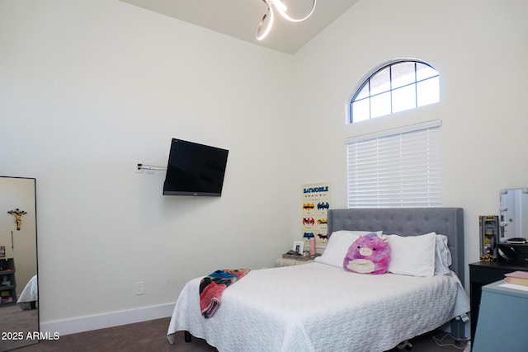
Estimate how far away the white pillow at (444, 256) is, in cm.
295.9
